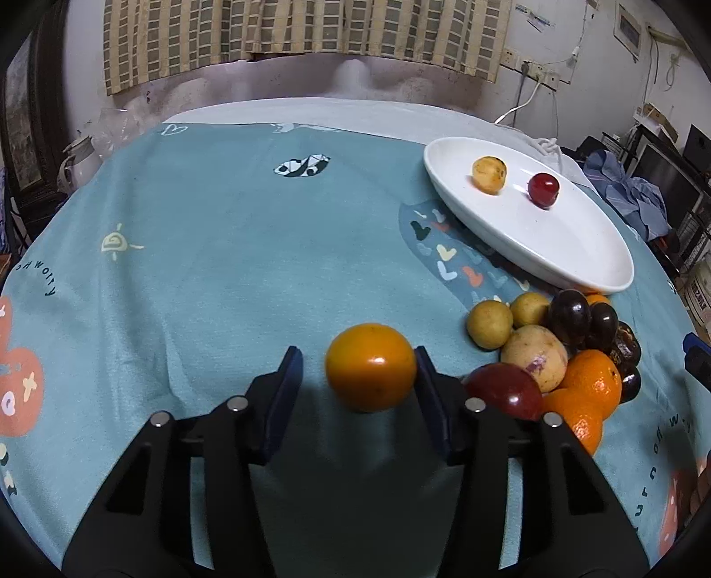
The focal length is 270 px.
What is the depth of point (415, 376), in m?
0.103
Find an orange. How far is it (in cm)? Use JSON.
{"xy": [371, 372], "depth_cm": 9.6}
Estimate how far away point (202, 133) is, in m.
0.314
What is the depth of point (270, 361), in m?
0.124
